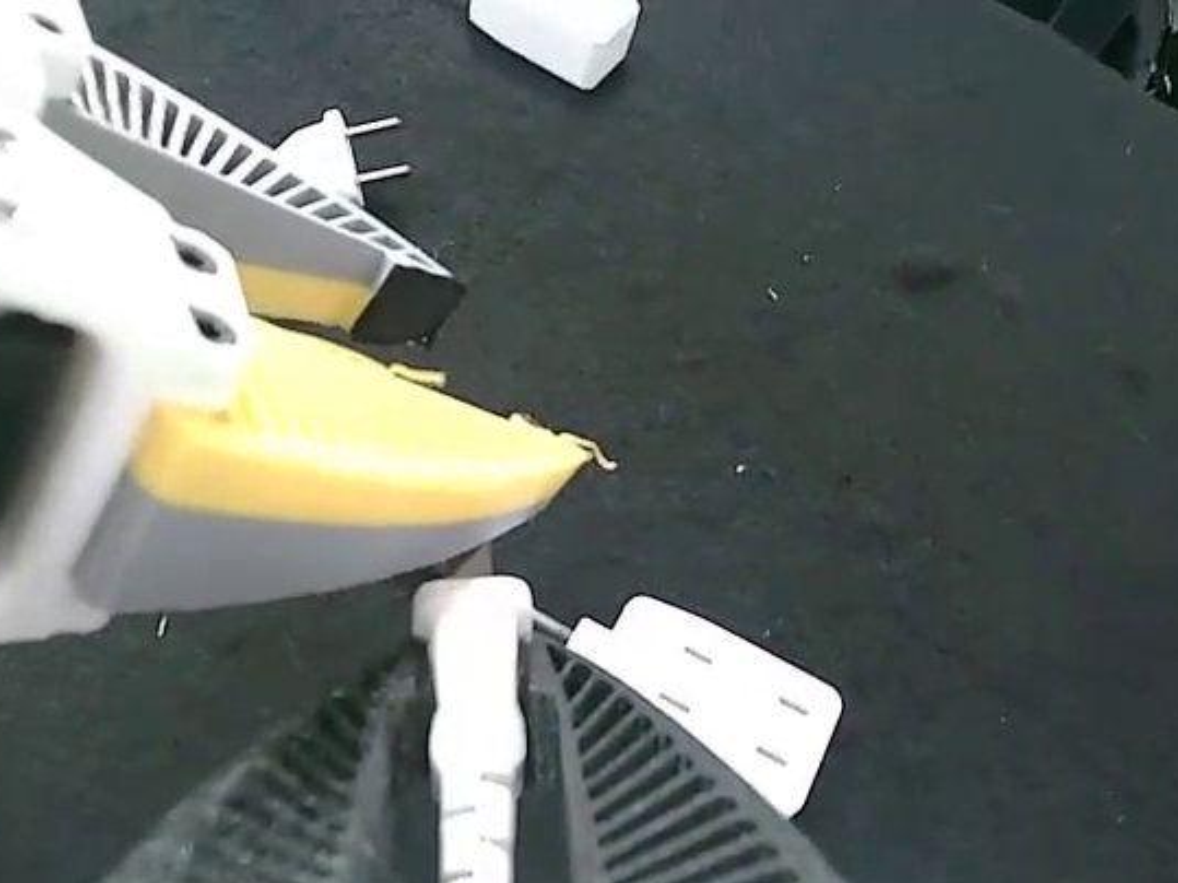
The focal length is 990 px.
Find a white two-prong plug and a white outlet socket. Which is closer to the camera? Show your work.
White two-prong plug: pixel (322, 158), depth ≈ 27.1 cm
White outlet socket: pixel (709, 696), depth ≈ 20.3 cm
Depths: 20.3 < 27.1
Closer to the camera: white outlet socket
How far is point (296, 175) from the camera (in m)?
0.135
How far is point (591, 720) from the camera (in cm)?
11.2
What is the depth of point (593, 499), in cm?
24.3
